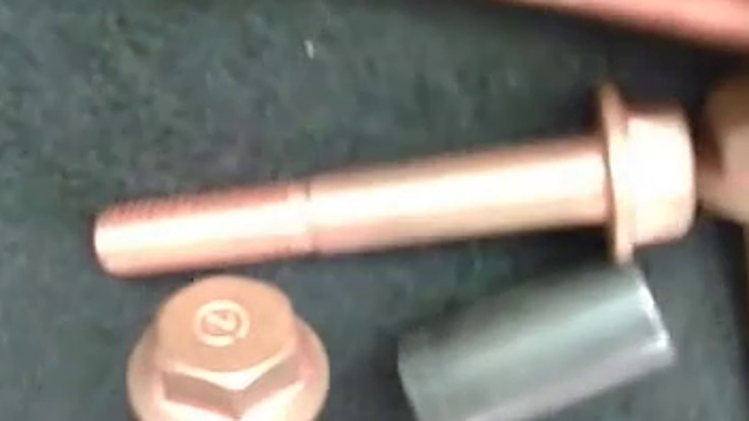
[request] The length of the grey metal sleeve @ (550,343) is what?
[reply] 3.4 centimeters.
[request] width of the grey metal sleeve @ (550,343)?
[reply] 1.6 centimeters.
